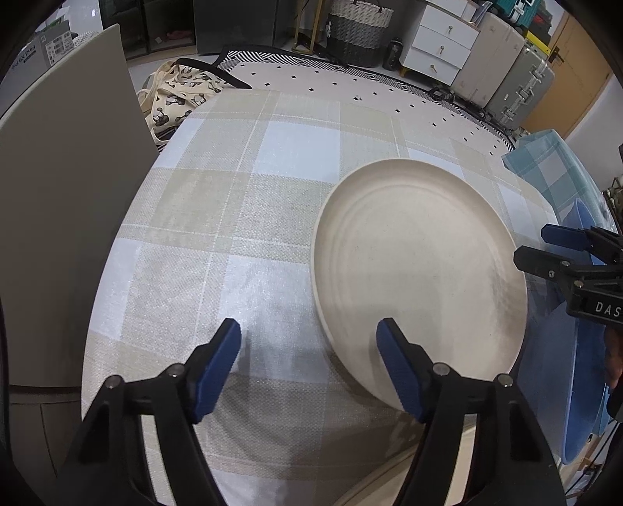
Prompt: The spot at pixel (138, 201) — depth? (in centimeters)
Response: Somewhere near 16.0 cm.

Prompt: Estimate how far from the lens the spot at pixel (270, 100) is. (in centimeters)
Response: Around 22.8 cm.

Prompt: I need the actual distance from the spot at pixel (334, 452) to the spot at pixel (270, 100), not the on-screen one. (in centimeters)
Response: Straight line: 32.9 cm.

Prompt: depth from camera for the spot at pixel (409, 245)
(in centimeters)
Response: I'd estimate 17.4 cm.

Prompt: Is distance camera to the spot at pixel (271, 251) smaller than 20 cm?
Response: yes

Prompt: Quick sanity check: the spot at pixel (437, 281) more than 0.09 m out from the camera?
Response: yes

